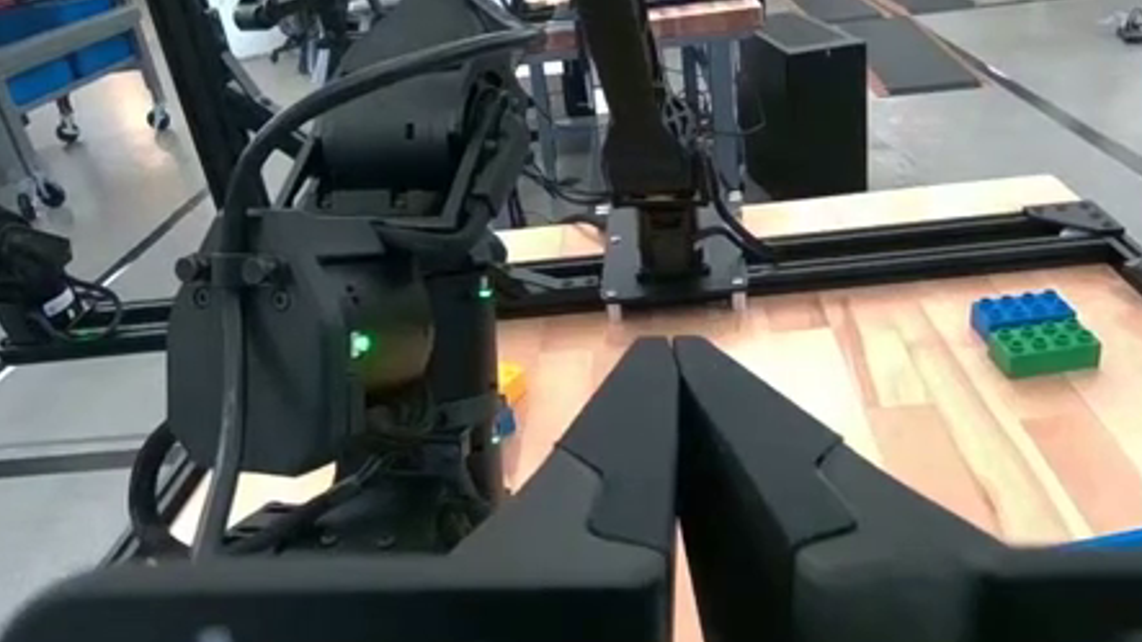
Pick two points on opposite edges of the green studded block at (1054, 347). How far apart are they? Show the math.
Real size ~ 7.0 cm
Opposite edges: (994, 356), (1098, 341)
Size in pixels = sqrt((1098 - 994)**2 + (356 - 341)**2) = 105 px
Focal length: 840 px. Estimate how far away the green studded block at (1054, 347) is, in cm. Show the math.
Distance from the camera = focal length * real size / size in pixels = 840 * 7.0 / 105 = 56.0 cm
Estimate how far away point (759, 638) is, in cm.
6.9
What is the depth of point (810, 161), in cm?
254.8
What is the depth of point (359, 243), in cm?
25.5
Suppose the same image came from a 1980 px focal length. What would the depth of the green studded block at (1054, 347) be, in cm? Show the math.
Distance from the camera = focal length * real size / size in pixels = 1980 * 7.0 / 105 = 132.0 cm
